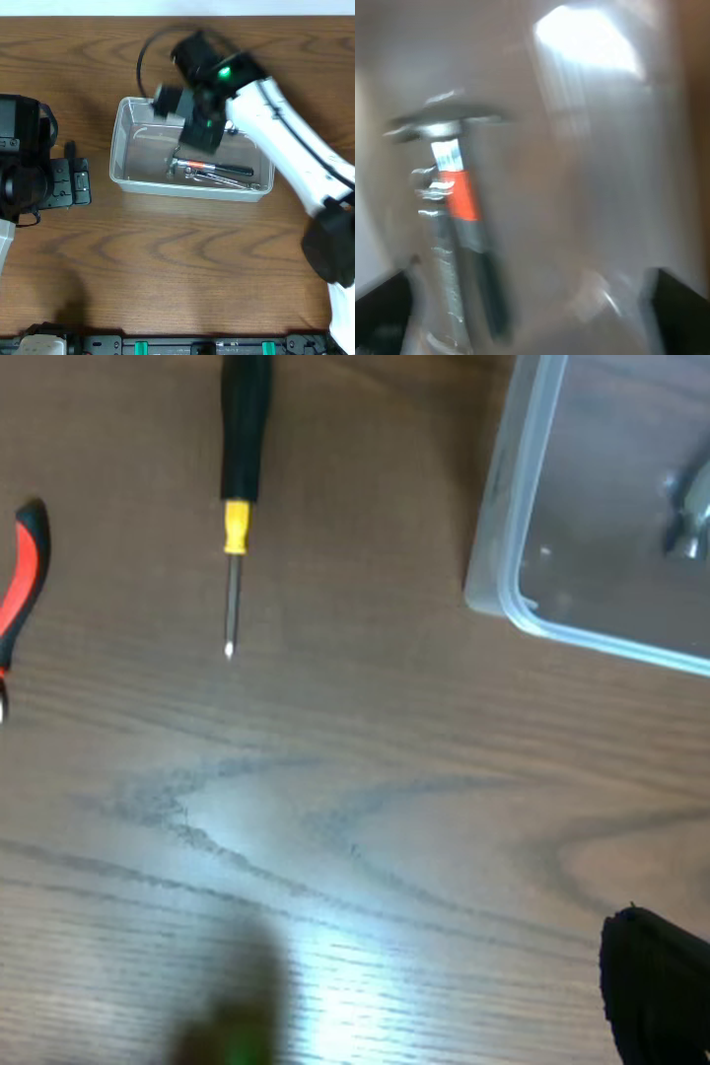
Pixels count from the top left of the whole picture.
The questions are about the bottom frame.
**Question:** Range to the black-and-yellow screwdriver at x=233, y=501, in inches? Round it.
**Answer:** around 12 in

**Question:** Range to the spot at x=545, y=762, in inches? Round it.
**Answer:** around 13 in

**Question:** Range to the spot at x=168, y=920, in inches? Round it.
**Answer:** around 13 in

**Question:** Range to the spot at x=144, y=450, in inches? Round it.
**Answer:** around 12 in

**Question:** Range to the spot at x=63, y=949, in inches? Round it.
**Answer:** around 13 in

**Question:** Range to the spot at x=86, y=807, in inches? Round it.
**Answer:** around 12 in

